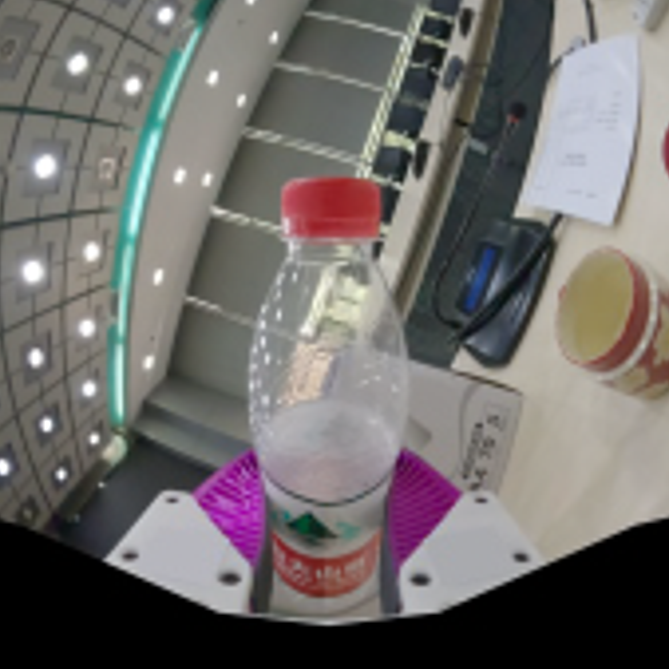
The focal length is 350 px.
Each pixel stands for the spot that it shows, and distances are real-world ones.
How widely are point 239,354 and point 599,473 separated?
530.3 cm

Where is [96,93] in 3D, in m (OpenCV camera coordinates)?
(-1.683, -1.658, 1.496)

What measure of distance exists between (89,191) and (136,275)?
134.2 cm

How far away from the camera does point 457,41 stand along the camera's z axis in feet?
4.714

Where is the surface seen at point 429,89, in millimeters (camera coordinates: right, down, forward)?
(1415, -3553, 3969)

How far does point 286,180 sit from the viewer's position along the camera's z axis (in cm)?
473.9

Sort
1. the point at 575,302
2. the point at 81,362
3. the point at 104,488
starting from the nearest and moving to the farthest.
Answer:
the point at 575,302
the point at 81,362
the point at 104,488

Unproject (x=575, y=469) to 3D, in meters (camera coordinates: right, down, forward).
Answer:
(0.209, 0.121, 0.226)

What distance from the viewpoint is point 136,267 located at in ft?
10.531

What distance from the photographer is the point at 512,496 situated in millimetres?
299

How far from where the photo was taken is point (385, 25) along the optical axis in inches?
159.32

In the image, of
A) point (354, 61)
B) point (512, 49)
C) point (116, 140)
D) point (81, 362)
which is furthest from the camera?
point (354, 61)

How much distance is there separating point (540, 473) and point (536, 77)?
6.571 ft

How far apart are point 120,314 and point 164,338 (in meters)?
1.334

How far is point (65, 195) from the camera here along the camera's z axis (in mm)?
1747

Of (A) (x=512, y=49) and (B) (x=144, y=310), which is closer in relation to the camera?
(A) (x=512, y=49)

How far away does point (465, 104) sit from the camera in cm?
122.5

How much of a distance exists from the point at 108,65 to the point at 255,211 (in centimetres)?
344.3

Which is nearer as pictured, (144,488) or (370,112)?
(144,488)

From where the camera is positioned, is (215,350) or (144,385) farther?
(215,350)

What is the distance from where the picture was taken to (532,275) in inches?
14.77

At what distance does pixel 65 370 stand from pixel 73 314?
1.744 feet

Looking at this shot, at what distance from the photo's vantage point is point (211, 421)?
15.050 ft
